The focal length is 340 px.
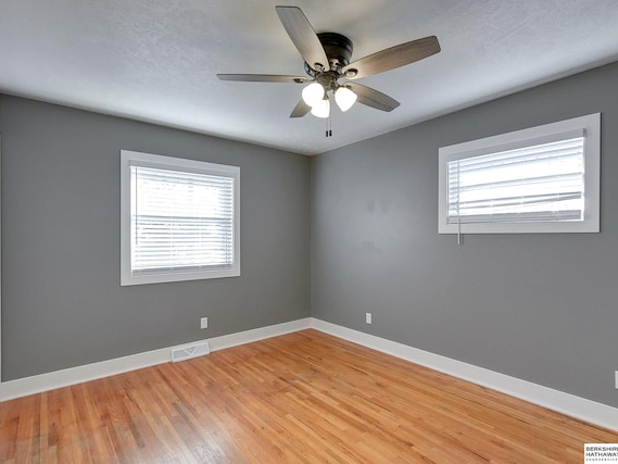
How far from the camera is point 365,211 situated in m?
4.20

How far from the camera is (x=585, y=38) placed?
2.03 meters

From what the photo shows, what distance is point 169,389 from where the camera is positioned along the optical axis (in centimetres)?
303

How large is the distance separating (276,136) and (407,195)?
1706 mm

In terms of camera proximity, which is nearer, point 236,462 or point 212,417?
point 236,462

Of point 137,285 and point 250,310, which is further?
point 250,310

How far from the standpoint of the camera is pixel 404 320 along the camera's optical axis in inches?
147

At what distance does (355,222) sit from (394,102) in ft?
7.12

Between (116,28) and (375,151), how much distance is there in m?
2.85

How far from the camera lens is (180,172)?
151 inches

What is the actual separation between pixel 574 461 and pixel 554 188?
6.09 ft

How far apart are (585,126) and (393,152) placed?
1.77m

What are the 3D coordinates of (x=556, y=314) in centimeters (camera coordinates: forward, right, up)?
(261, 196, -65)

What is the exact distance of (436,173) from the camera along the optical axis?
342cm

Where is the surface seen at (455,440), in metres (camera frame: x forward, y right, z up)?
(2.22, 0.98, -1.39)

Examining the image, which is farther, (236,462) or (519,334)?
(519,334)

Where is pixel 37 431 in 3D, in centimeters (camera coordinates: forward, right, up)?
(237, -189, -139)

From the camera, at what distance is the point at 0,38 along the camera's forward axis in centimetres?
208

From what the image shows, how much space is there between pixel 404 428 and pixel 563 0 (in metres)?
2.75

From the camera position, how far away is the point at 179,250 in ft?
12.6

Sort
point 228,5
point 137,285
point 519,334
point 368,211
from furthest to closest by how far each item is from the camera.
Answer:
point 368,211 > point 137,285 > point 519,334 > point 228,5

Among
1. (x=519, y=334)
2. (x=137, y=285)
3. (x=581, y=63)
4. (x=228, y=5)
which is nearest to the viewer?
(x=228, y=5)

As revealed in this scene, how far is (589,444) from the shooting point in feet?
6.98
